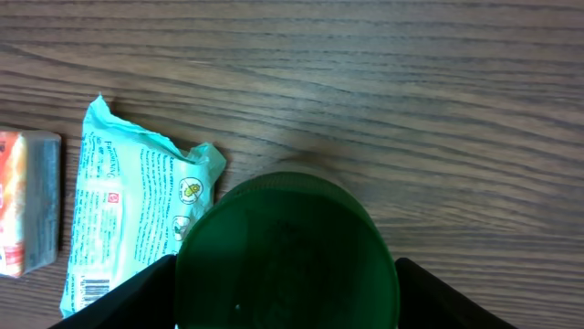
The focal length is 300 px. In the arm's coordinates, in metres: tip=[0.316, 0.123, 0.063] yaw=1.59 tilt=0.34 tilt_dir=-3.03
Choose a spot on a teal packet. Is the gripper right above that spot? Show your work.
Teal packet: at (129, 219)
Where the gripper would land: (288, 272)
Offset right in the image ≈ -0.083 m
Offset up in the image ≈ 0.001 m
Image right, in the arm's axes = (cos(yaw), sin(yaw)) = (cos(1.59), sin(1.59)) = (-0.019, 1.000)
Image up, in the arm's axes = (-sin(yaw), cos(yaw)) = (-1.000, -0.019)
Move = offset right * image right + offset up * image up = -0.083 * (-0.019, 1.000) + 0.001 * (-1.000, -0.019) = (0.001, -0.083) m
New position = tip + move = (0.316, 0.123) + (0.001, -0.083) = (0.317, 0.040) m
Distance to move = sqrt(0.001^2 + (-0.083)^2) = 0.083 m
Lined up (within 0.02 m)? 0.083 >= 0.02, so no
